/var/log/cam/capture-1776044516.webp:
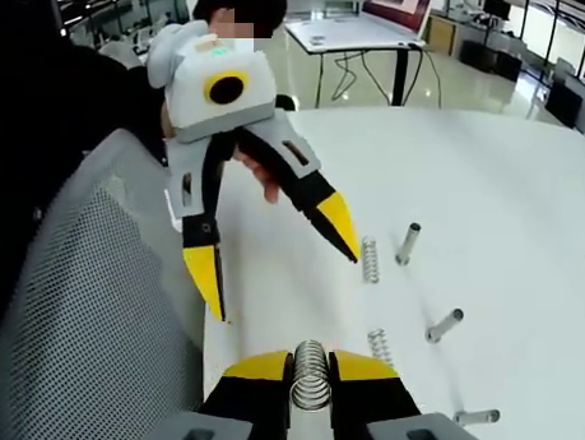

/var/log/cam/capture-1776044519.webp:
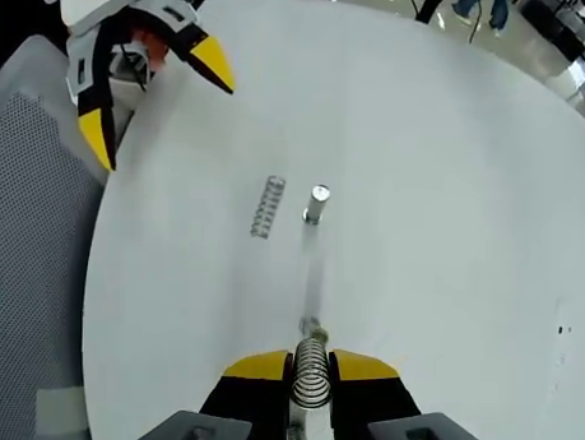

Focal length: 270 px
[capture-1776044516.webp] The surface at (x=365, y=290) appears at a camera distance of 26 cm.
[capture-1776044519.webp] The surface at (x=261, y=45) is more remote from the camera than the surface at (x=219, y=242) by 7 cm.
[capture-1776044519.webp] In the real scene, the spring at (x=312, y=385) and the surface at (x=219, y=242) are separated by 15 cm, point to point.
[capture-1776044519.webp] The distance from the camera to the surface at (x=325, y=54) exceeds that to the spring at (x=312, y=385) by 20 cm.
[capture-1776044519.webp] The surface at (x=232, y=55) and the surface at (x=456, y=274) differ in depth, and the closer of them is the surface at (x=456, y=274).
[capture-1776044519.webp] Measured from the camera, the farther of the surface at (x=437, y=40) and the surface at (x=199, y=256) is the surface at (x=437, y=40).
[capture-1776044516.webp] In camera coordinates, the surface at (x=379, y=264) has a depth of 28 cm.
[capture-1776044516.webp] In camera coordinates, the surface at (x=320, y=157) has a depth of 42 cm.
